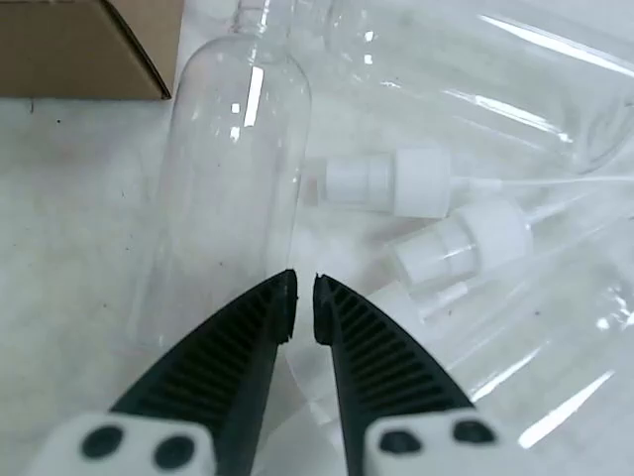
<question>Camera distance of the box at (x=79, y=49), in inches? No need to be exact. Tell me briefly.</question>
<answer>The estimated depth of the box at (x=79, y=49) from the camera is 5 in.</answer>
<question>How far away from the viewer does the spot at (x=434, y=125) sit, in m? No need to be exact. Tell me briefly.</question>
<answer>The z-distance from the camera to the spot at (x=434, y=125) is 0.18 m.</answer>
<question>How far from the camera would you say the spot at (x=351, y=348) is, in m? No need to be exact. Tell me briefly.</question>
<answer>The range from the camera to the spot at (x=351, y=348) is 0.11 m.</answer>
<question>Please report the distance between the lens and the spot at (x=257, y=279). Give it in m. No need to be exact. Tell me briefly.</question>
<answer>From where the picture was taken, the spot at (x=257, y=279) is about 0.16 m away.</answer>
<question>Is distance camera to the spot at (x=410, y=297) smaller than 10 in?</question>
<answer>yes</answer>
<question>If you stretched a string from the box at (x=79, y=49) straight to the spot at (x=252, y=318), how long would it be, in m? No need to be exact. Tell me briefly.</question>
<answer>Measured point to point, the box at (x=79, y=49) and the spot at (x=252, y=318) are 0.10 m apart.</answer>
